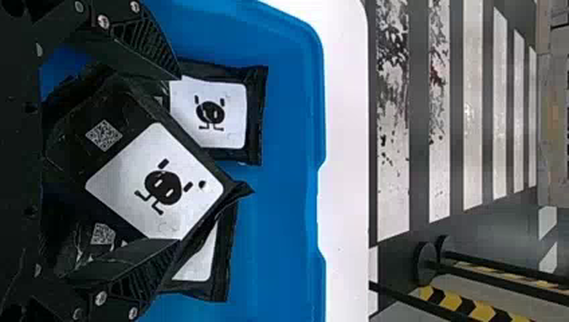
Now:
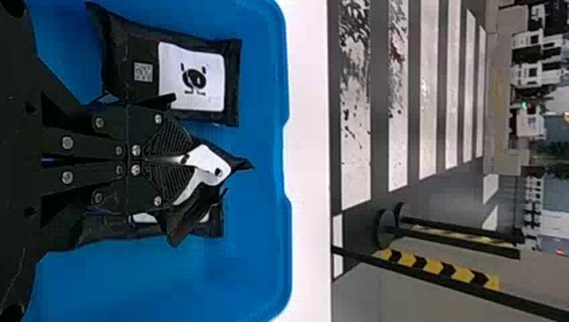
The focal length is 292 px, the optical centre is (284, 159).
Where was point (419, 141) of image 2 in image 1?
[463, 168]
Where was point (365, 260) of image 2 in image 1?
[402, 300]
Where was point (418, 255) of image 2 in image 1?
[464, 297]
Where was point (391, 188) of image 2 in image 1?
[432, 219]
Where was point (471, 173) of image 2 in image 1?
[524, 204]
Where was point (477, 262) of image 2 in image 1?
[535, 311]
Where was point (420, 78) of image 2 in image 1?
[463, 102]
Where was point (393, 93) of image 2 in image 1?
[434, 118]
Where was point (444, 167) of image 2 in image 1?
[492, 197]
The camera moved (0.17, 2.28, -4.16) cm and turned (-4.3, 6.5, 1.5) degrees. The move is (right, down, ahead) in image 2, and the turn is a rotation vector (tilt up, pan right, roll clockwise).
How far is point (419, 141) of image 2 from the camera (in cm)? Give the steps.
In image 1: (463, 168)
Lens distortion: small
With the camera's turn undone = (463, 168) rotated by (4.3, -6.5, -1.5) degrees = (420, 142)
Parallax in x = 420 - 419 = 1 px, too small to triangulate
Estimated depth ~ 292.4 cm
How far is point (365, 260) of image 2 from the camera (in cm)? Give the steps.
In image 1: (402, 300)
Lens distortion: small
With the camera's turn undone = (402, 300) rotated by (4.3, -6.5, -1.5) degrees = (365, 267)
Parallax in y = 267 - 260 = 7 px, too small to triangulate
Estimated depth ~ 161.6 cm
